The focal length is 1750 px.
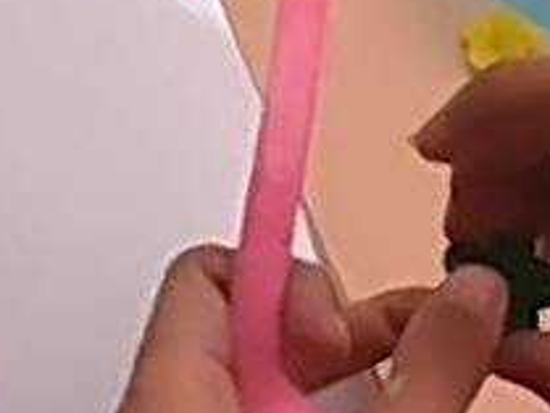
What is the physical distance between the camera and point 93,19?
90.2 cm

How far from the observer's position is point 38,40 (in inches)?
35.43

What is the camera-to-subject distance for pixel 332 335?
32.0cm

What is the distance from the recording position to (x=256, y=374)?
1.067ft

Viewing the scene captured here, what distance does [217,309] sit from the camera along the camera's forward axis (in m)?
0.327
